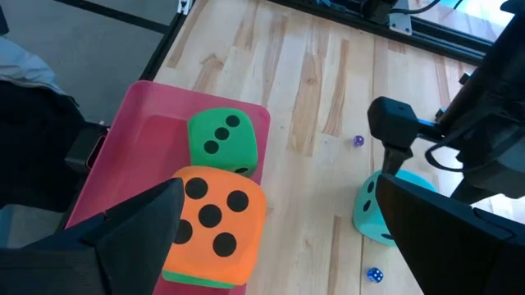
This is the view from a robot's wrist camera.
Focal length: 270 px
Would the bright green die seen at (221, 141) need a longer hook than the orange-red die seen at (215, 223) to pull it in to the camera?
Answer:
yes
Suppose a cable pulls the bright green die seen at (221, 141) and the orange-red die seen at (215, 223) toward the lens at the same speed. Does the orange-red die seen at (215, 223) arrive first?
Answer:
yes
